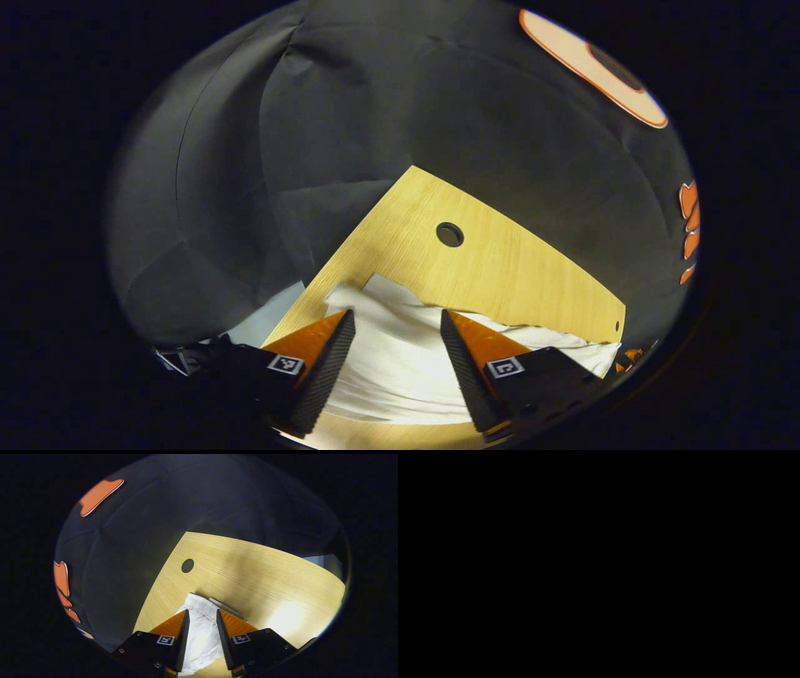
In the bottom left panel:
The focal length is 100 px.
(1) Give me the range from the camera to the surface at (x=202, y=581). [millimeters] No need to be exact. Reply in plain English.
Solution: It's 294 millimeters away.
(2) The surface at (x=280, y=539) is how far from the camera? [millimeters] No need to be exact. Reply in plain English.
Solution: 435 millimeters or so.
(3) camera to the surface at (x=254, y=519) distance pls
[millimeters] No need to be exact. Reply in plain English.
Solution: Somewhere near 435 millimeters.
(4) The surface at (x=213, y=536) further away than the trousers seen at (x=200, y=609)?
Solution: Yes.
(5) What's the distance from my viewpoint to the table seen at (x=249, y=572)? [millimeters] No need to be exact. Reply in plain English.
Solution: Maybe 231 millimeters.
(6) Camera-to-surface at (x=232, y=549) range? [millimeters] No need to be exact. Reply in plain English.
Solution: Depth: 286 millimeters.
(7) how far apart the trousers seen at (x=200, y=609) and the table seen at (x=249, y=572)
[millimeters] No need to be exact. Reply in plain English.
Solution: About 163 millimeters apart.
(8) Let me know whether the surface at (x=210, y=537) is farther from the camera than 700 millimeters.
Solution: No.
